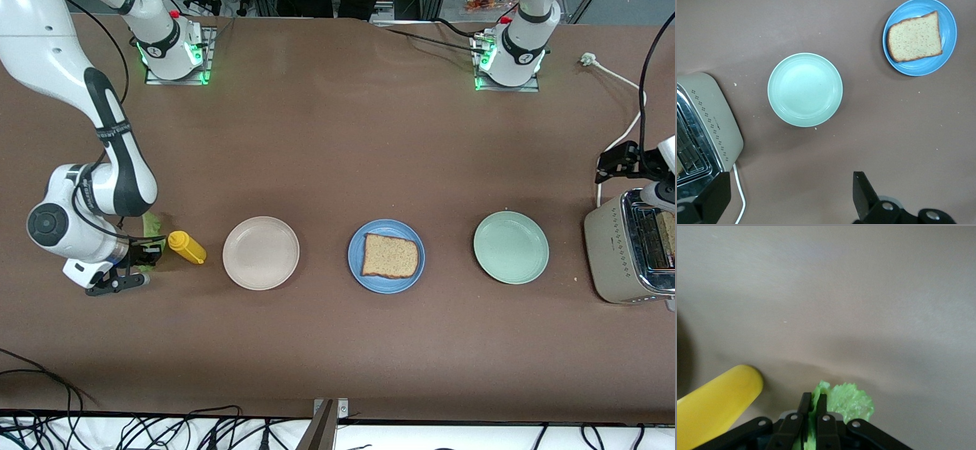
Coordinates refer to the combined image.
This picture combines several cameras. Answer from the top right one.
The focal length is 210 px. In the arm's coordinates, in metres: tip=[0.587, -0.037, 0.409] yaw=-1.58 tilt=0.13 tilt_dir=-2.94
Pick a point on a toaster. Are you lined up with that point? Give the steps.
Toaster: pixel (683, 133)
Going straight down, the gripper lands at: (797, 88)
Gap right in the image ≈ -0.237 m
Gap up in the image ≈ -0.065 m
Image right, in the arm's axes = (cos(yaw), sin(yaw)) = (cos(-1.58), sin(-1.58)) = (-0.009, -1.000)
Image up, in the arm's axes = (-sin(yaw), cos(yaw)) = (1.000, -0.009)
Move = gap right · image right + gap up · image up = -0.237 · (-0.009, -1.000) + (-0.065) · (1.000, -0.009) = (-0.063, 0.238) m
New position = tip + move = (0.587, -0.037) + (-0.063, 0.238) = (0.524, 0.201) m
Length of the move = √((-0.063)² + 0.238²) = 0.246 m
Lined up (within 0.02 m)? 0.246 ≥ 0.02, so no
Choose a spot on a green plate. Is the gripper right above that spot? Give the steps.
Green plate: pixel (805, 90)
Going straight down, the gripper lands at: (797, 88)
Gap right in the image ≈ 0.021 m
Gap up in the image ≈ -0.008 m
Image right, in the arm's axes = (cos(yaw), sin(yaw)) = (cos(-1.58), sin(-1.58)) = (-0.009, -1.000)
Image up, in the arm's axes = (-sin(yaw), cos(yaw)) = (1.000, -0.009)
Move = gap right · image right + gap up · image up = 0.021 · (-0.009, -1.000) + (-0.008) · (1.000, -0.009) = (-0.008, -0.021) m
New position = tip + move = (0.587, -0.037) + (-0.008, -0.021) = (0.579, -0.058) m
Length of the move = √((-0.008)² + (-0.021)²) = 0.022 m
Lined up (within 0.02 m)? 0.022 ≥ 0.02, so no
